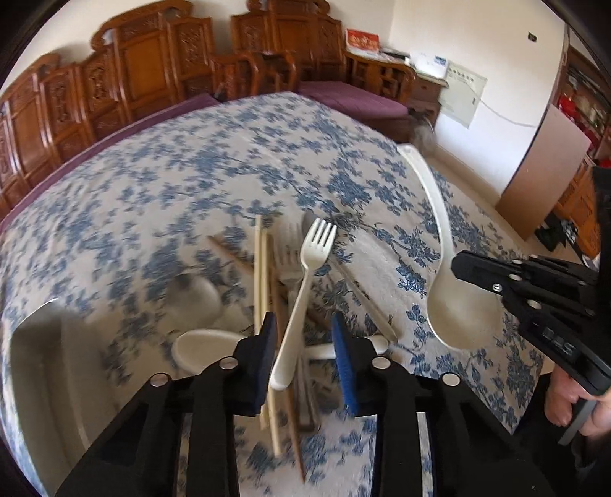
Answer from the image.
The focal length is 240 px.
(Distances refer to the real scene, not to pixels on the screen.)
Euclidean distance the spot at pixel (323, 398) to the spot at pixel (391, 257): 0.147 meters.
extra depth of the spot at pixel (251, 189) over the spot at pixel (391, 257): 0.047 meters.
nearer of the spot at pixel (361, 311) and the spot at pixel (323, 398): The spot at pixel (323, 398).
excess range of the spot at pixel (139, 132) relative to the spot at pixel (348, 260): 0.176 meters.
